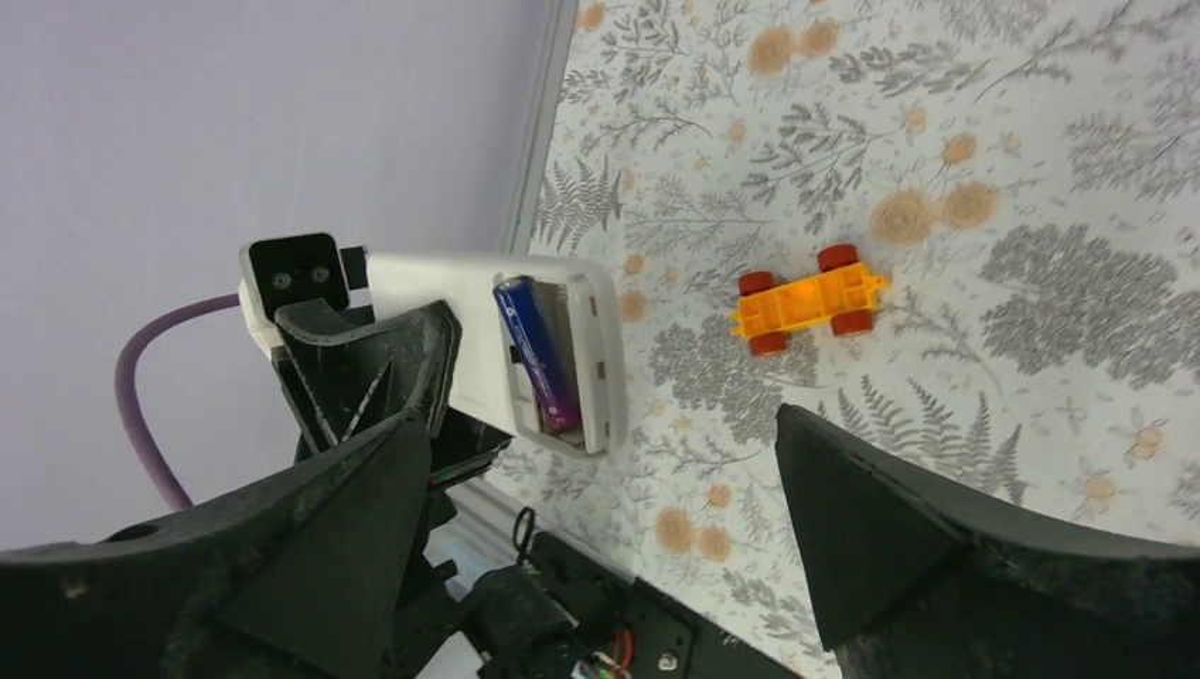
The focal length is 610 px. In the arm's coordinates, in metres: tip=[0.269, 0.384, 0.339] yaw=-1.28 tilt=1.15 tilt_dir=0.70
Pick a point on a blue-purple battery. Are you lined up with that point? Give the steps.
Blue-purple battery: at (534, 352)
Going straight down, the gripper lands at: (615, 421)
Gap right in the image ≈ -0.019 m
Gap up in the image ≈ 0.018 m
Image right, in the arm's axes = (cos(yaw), sin(yaw)) = (cos(-1.28), sin(-1.28)) = (0.287, -0.958)
Image up, in the arm's axes = (-sin(yaw), cos(yaw)) = (0.958, 0.287)
Move = gap right × image right + gap up × image up = -0.019 × (0.287, -0.958) + 0.018 × (0.958, 0.287) = (0.012, 0.023) m
New position = tip + move = (0.269, 0.384) + (0.012, 0.023) = (0.281, 0.407) m
Distance to move = √(0.012² + 0.023²) = 0.026 m
Lined up (within 0.02 m)? 0.026 ≥ 0.02, so no
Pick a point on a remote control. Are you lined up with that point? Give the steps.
Remote control: at (467, 333)
Going straight down, the gripper lands at: (615, 421)
Gap right in the image ≈ -0.055 m
Gap up in the image ≈ 0.027 m
Image right, in the arm's axes = (cos(yaw), sin(yaw)) = (cos(-1.28), sin(-1.28)) = (0.287, -0.958)
Image up, in the arm's axes = (-sin(yaw), cos(yaw)) = (0.958, 0.287)
Move = gap right × image right + gap up × image up = -0.055 × (0.287, -0.958) + 0.027 × (0.958, 0.287) = (0.010, 0.060) m
New position = tip + move = (0.269, 0.384) + (0.010, 0.060) = (0.279, 0.444) m
Distance to move = √(0.010² + 0.060²) = 0.061 m
Lined up (within 0.02 m)? 0.061 ≥ 0.02, so no
